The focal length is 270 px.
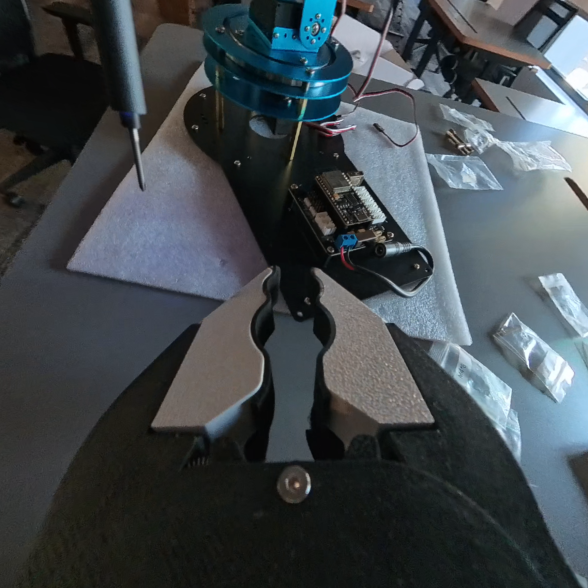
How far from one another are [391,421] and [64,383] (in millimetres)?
163

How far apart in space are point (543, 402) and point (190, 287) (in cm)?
26.8

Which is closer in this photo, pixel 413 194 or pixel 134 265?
pixel 134 265

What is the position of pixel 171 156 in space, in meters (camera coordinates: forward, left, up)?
(0.236, 0.104, 0.118)

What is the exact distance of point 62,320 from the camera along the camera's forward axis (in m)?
0.159

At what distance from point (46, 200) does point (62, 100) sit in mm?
527

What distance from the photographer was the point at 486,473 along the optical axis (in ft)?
0.179

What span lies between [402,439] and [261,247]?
0.163 metres

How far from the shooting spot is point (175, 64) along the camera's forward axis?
12.44 inches

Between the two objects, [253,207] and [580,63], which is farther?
[580,63]

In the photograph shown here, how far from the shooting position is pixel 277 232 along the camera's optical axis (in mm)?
212

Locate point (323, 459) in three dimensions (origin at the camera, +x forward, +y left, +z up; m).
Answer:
(0.153, -0.017, -0.092)

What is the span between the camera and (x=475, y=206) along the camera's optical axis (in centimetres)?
30.6

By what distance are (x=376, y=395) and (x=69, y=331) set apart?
6.72 inches

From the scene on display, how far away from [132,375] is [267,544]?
13.8 cm

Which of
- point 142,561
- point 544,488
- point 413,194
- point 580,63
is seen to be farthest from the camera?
point 580,63

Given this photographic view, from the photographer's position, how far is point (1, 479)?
12.3 cm

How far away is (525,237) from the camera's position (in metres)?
0.299

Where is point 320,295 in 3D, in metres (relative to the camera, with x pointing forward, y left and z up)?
(0.109, -0.011, 0.000)

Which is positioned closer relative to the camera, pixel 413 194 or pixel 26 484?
pixel 26 484

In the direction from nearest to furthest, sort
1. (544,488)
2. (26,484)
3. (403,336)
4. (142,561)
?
1. (142,561)
2. (403,336)
3. (26,484)
4. (544,488)

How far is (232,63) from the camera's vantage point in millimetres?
201

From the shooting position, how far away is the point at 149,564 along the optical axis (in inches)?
1.65
